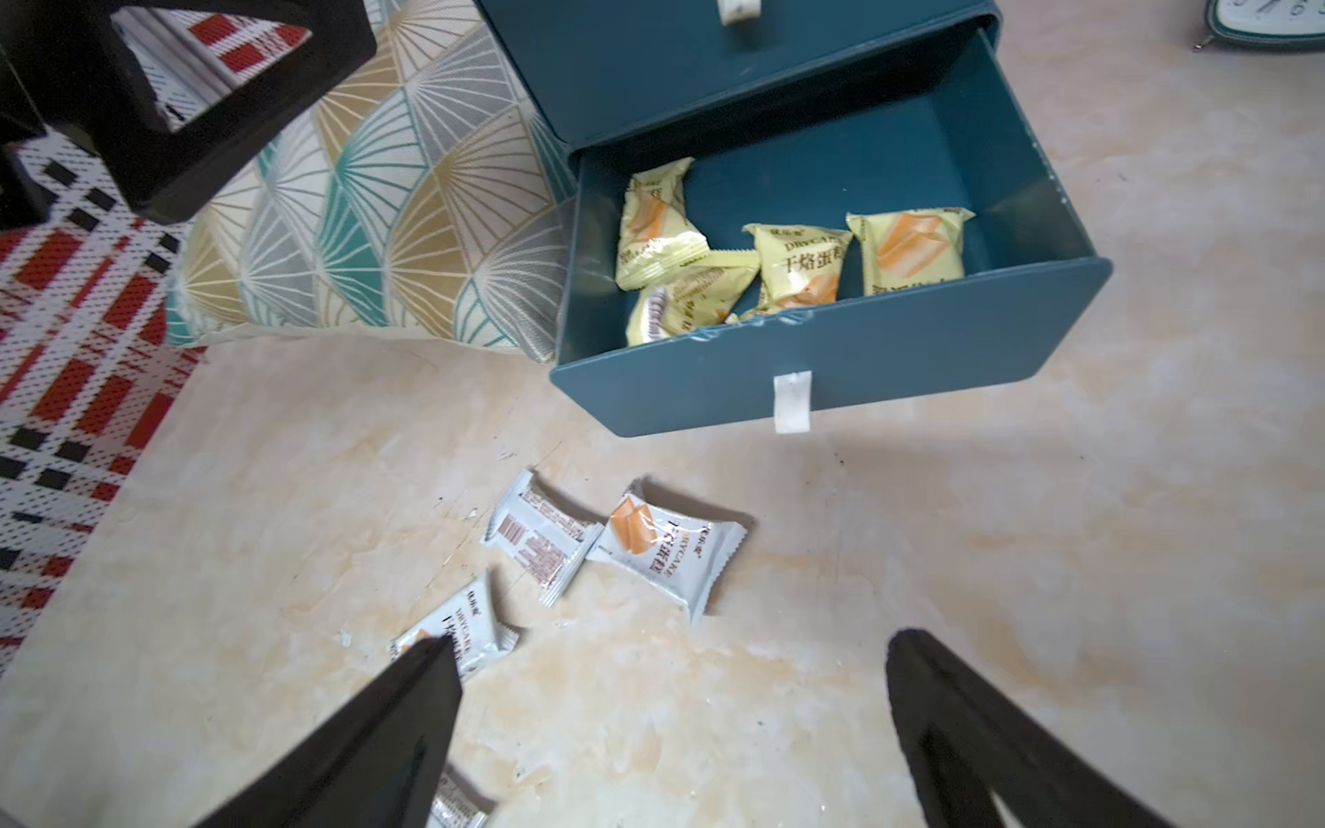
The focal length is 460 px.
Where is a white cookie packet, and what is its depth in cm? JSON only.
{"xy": [669, 547], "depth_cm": 26.8}
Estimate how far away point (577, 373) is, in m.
0.185
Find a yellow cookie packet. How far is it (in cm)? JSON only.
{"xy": [692, 300], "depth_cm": 22.3}
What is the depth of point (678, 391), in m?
0.199
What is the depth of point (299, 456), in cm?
43.7
